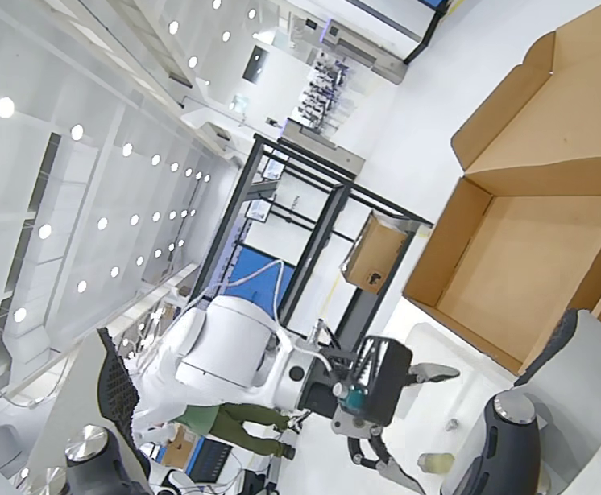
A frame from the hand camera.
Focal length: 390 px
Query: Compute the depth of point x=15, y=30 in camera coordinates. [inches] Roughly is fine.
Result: 142 in
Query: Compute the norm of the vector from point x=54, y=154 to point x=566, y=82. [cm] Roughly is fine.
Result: 507 cm
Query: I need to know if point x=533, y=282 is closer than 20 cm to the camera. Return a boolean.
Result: false
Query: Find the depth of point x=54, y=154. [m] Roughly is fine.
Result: 4.47 m
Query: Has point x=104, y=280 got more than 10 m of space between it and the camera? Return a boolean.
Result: false
